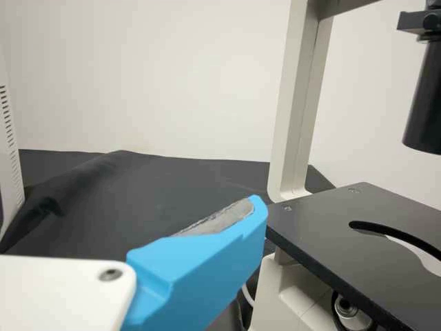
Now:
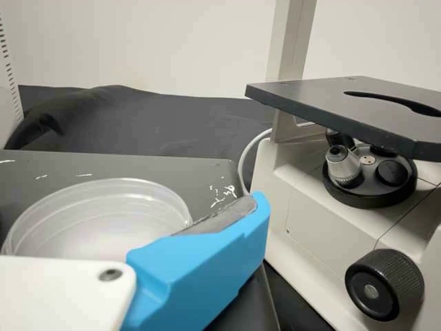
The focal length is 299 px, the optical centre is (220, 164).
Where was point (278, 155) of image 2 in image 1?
[283, 277]
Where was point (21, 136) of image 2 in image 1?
[21, 223]
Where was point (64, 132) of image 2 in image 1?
[64, 212]
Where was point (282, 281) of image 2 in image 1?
out of view
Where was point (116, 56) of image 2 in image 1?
[122, 121]
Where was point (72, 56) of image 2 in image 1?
[79, 122]
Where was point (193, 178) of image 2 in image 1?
out of view
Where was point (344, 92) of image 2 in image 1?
[350, 224]
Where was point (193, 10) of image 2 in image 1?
[197, 81]
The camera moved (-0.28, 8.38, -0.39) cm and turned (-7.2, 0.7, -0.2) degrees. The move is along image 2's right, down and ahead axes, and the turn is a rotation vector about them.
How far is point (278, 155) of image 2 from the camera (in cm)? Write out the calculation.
In image 1: (283, 277)
Lens distortion: small
With the camera's turn undone = (283, 277) rotated by (7.2, -0.7, 0.2) degrees = (277, 236)
Parallax in y = 236 - 155 = 81 px
Pixels from centre = 236 - 164 = 72 px
Depth = (focal length * move down - pixels from centre * move ahead) / parallax = (299 * 8.38 - 72 * (-0.39)) / 81 = (2505.62 - (-28.08)) / 81 = 2533.7 / 81 = 31.3 cm
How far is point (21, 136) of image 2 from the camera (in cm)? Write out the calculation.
In image 1: (21, 223)
Lens distortion: small
With the camera's turn undone = (21, 223) rotated by (7.2, -0.7, 0.2) degrees = (19, 184)
Parallax in y = 184 - 136 = 48 px
Pixels from centre = 184 - 164 = 20 px
Depth = (focal length * move down - pixels from centre * move ahead) / parallax = (299 * 8.38 - 20 * (-0.39)) / 48 = (2505.62 - (-7.8)) / 48 = 2513.42 / 48 = 52.4 cm
